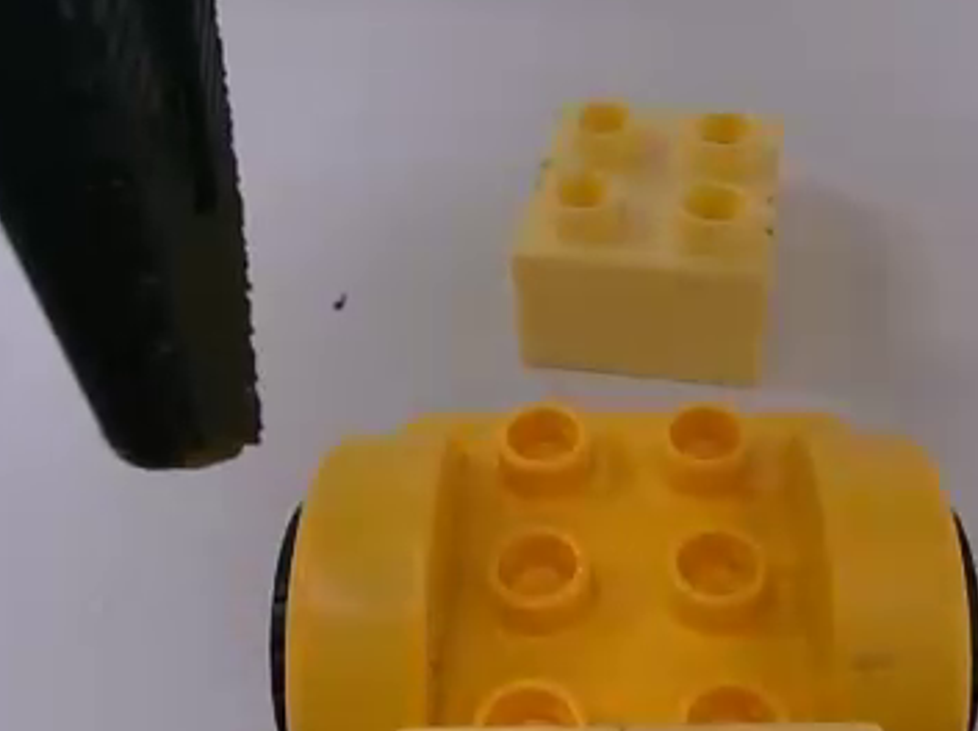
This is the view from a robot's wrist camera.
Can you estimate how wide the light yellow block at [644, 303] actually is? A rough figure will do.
approximately 3 cm
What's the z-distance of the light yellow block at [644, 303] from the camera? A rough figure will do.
approximately 14 cm
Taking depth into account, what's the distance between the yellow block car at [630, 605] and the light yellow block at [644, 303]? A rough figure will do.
approximately 5 cm
